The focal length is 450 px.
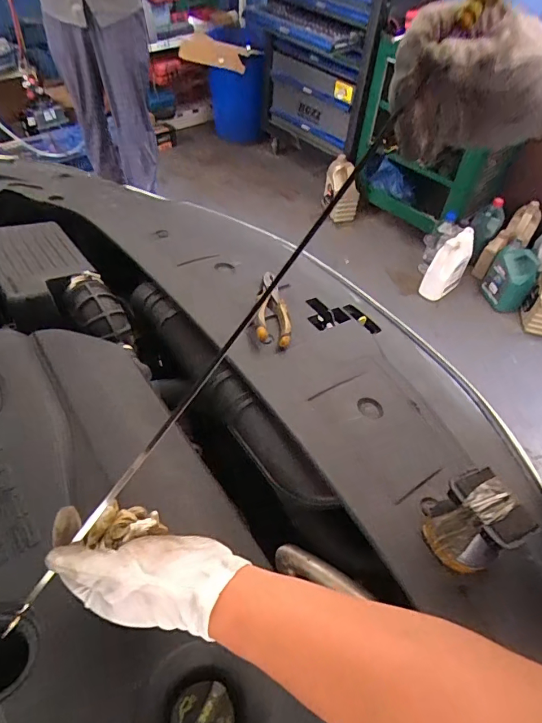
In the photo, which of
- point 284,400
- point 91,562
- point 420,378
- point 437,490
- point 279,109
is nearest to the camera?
point 91,562

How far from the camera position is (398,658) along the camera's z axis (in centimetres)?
26.8

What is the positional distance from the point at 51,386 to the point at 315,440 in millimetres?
346

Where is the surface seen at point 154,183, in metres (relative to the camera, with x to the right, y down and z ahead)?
(-0.527, -0.803, 2.021)

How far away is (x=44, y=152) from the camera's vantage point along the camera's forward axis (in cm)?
238.2

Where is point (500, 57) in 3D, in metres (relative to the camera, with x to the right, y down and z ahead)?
(0.134, -0.177, 0.261)

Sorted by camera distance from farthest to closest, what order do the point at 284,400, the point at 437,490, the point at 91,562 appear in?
the point at 284,400, the point at 437,490, the point at 91,562

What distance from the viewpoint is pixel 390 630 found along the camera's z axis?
0.945 feet

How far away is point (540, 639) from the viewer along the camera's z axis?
0.46 m

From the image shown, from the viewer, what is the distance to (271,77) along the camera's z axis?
224.6cm

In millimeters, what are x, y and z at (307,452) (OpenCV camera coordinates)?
(50, 122, 599)

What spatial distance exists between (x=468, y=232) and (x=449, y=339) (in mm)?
450

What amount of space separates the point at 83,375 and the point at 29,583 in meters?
0.26

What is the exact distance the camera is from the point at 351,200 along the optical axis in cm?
225.6

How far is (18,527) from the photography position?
42.0 centimetres

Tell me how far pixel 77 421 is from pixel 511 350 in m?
1.83

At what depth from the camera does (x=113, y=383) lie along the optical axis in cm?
58.2

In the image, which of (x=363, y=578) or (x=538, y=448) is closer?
(x=363, y=578)

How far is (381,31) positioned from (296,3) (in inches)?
19.19

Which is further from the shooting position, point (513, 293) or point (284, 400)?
point (513, 293)

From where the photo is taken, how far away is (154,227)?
0.89 m

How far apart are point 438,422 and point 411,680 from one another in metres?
0.48

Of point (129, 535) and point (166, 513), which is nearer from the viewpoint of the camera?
point (129, 535)
